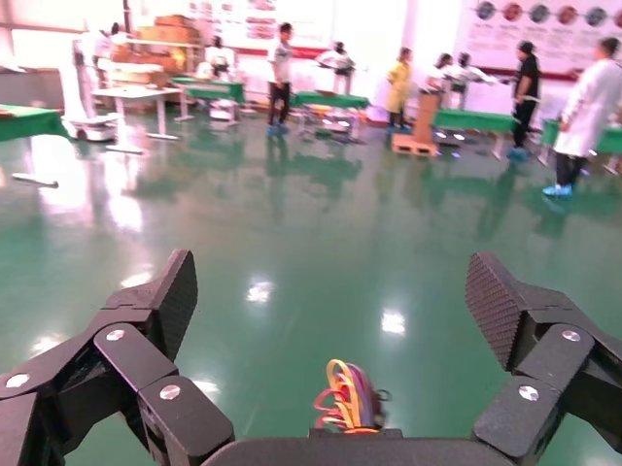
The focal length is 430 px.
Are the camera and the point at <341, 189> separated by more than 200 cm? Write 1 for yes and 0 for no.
1

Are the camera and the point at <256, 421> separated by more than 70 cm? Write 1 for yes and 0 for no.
1

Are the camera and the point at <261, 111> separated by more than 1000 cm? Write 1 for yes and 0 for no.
0

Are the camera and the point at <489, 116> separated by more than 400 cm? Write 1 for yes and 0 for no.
1

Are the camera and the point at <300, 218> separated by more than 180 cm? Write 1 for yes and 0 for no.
1

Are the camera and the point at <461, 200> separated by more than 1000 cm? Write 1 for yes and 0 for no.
0

